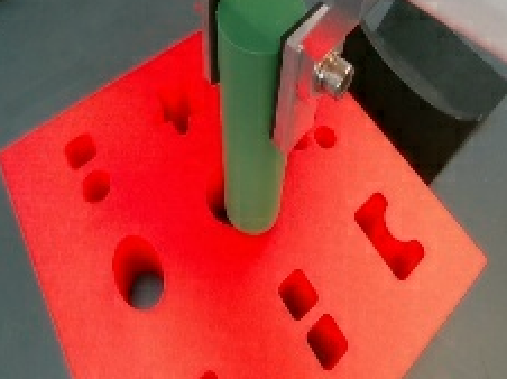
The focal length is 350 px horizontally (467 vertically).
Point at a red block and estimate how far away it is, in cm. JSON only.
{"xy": [113, 359], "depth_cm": 18.3}
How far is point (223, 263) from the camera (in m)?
0.207
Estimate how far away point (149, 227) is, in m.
0.214
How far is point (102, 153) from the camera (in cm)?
23.3
